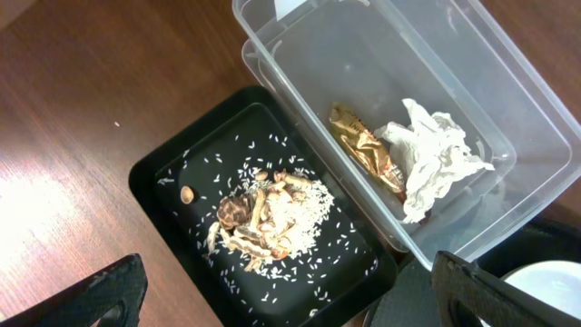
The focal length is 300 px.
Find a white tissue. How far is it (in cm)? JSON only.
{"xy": [437, 162], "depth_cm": 31.2}
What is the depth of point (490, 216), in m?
0.285
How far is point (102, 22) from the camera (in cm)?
37.5
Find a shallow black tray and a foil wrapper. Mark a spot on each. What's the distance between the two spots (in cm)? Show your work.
Shallow black tray: pixel (247, 121), depth ≈ 36.2 cm
Foil wrapper: pixel (354, 136), depth ≈ 33.4 cm
Offset in the image plane ≈ 12.7 cm
Depth offset = 36.2 − 33.4 = 2.8 cm
Straight-line distance = √(offset in the image plane² + depth offset²) = √(12.7² + 2.8²) = 13.0 cm
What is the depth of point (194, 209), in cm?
35.4
